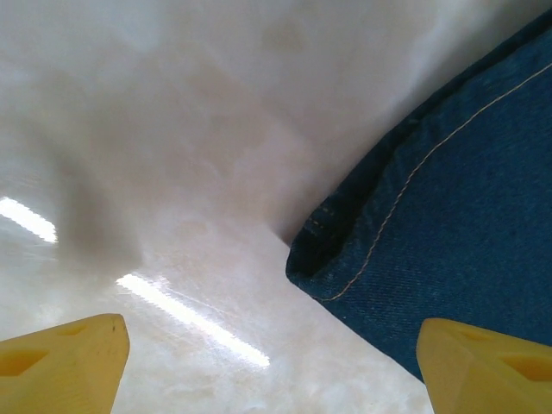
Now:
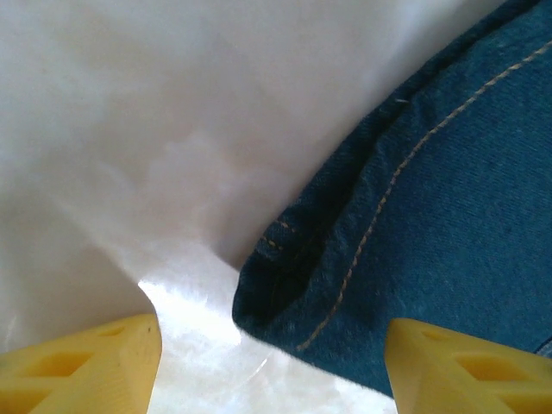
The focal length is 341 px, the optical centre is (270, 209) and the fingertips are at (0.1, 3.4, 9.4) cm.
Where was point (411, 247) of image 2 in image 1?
[426, 238]
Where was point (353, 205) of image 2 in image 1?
[377, 193]
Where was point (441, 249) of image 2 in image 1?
[452, 244]
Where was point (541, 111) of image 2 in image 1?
[529, 132]
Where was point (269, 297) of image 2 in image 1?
[312, 265]
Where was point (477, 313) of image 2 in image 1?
[490, 309]
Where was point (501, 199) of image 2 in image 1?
[504, 205]
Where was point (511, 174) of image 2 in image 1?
[511, 183]
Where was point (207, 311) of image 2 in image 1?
[264, 277]
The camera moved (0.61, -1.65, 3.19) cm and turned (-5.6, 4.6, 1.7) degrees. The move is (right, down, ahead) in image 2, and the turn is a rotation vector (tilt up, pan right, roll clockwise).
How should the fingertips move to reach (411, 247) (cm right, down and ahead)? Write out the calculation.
Same point in image 1: (426, 238)
Lens distortion: small
Corrected for the turn = (426, 238) rotated by (5.6, -4.6, -1.7) degrees = (394, 200)
Parallax in y = 200 − 247 = -47 px
Pixels from centre = 200 − 209 = -9 px
Depth = (focal length × move down − pixels from centre × move ahead) ÷ parallax = (341 × (-1.65) − (-9) × 3.19) ÷ (-47) = (-562.65 − (-28.71)) ÷ (-47) = -533.94 ÷ (-47) = 11.4 cm
Right of the camera = (x − centre x) × depth ÷ focal length = (411 − 270) × 11.4 ÷ 341 = 4.7 cm
Down from the camera = (y − centre y) × depth ÷ focal length = (247 − 209) × 11.4 ÷ 341 = 1.3 cm
From the fingertips = (right, down, depth) − fingertips = (4.7, 1.3, 11.4) − (0.1, 3.4, 9.4) = (4.6, -2.1, 2.0) cm
Between the fingers? no
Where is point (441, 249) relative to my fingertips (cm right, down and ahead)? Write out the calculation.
Same point in image 1: (452, 244)
Lens distortion: small
Corrected for the turn = (452, 244) rotated by (5.6, -4.6, -1.7) degrees = (418, 205)
Parallax in y = 205 − 249 = -44 px
Pixels from centre = 205 − 209 = -4 px
Depth = (focal length × move down − pixels from centre × move ahead) ÷ parallax = (341 × (-1.65) − (-4) × 3.19) ÷ (-44) = (-562.65 − (-12.76)) ÷ (-44) = -549.89 ÷ (-44) = 12.5 cm
Right of the camera = (x − centre x) × depth ÷ focal length = (441 − 270) × 12.5 ÷ 341 = 6.3 cm
Down from the camera = (y − centre y) × depth ÷ focal length = (249 − 209) × 12.5 ÷ 341 = 1.5 cm
From the fingertips = (right, down, depth) − fingertips = (6.3, 1.5, 12.5) − (0.1, 3.4, 9.4) = (6.2, -1.9, 3.1) cm
Between the fingers? no
